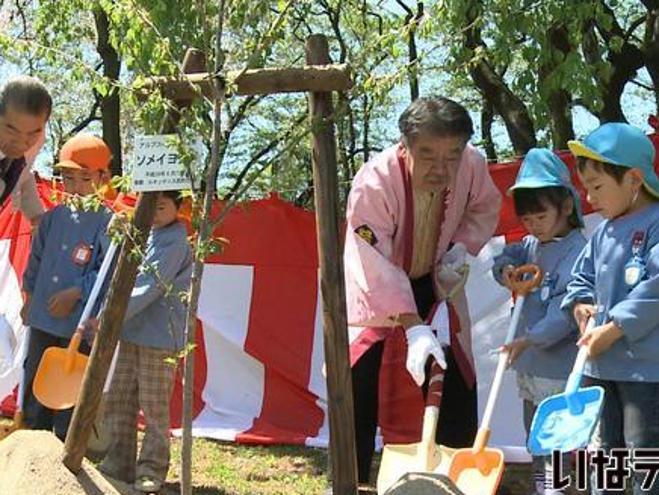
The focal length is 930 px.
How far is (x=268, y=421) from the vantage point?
200 inches

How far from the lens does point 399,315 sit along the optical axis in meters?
3.17

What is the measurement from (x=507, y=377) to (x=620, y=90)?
5.26 m

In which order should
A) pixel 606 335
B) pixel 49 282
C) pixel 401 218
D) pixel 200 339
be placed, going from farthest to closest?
pixel 200 339 → pixel 49 282 → pixel 401 218 → pixel 606 335

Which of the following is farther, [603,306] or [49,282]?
[49,282]

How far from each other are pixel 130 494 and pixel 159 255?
35.7 inches

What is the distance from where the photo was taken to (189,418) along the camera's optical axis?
2670mm

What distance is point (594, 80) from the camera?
531 centimetres

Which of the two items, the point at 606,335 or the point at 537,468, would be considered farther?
the point at 537,468

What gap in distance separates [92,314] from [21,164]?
2.54 feet

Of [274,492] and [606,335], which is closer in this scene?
[606,335]

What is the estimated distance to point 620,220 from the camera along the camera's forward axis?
2.86m

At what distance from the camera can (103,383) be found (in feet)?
9.92

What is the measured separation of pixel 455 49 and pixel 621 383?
204 cm

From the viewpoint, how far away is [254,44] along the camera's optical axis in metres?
2.76

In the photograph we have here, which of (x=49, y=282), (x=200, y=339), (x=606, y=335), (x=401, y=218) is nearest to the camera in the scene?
(x=606, y=335)

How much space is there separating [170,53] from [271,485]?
196 centimetres

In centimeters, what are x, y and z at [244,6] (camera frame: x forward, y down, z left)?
(265, -68, 24)

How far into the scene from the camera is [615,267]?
2.78 metres

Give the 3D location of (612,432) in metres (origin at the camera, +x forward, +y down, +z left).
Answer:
(2.84, 0.56, -0.87)

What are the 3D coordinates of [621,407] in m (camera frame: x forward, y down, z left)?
(2.83, 0.49, -0.89)

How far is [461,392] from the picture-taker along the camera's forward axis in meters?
3.46

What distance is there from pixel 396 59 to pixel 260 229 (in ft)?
8.08
